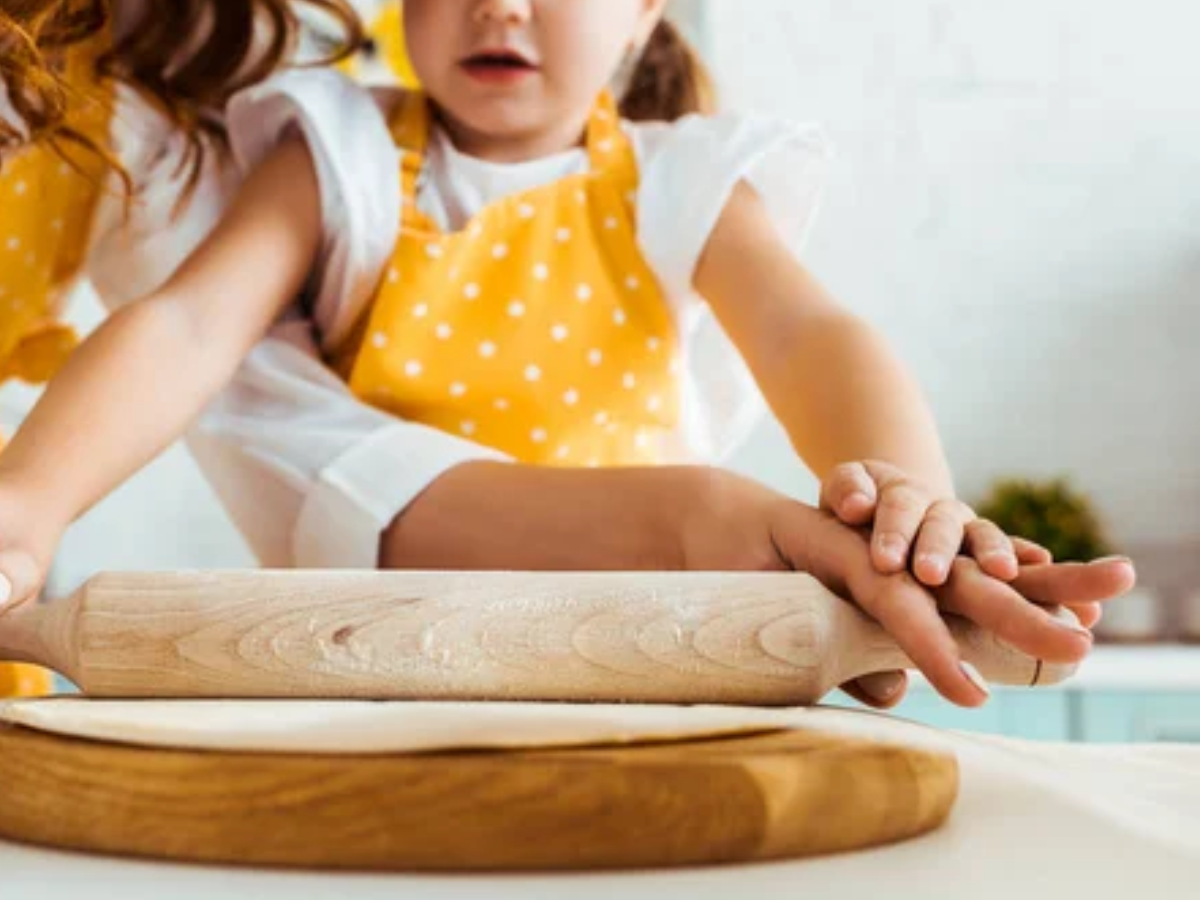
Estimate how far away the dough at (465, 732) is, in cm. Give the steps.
Opposite edges: (22, 726), (834, 726)
True span ~ 20.6 cm
Span in the image = 834 - 22 = 812 px
Focal length ~ 1830 px
Distance from the camera = focal length * true span / span in the image = 1830 * 20.6 / 812 = 46.4 cm
